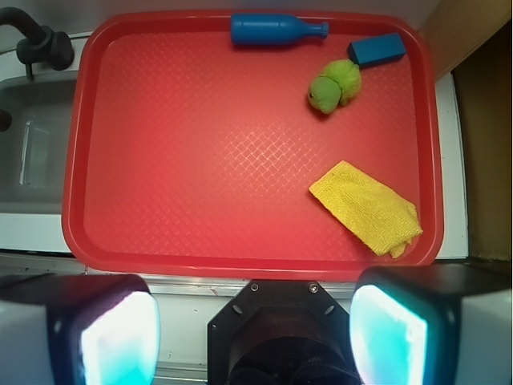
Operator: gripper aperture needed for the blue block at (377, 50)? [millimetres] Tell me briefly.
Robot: Close to 32 millimeters.
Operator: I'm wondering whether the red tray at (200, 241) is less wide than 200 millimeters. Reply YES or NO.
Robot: NO
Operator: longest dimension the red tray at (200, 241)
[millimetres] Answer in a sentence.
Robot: I'd say 420 millimeters.
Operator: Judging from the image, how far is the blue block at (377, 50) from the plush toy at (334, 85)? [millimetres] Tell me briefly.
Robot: roughly 74 millimeters
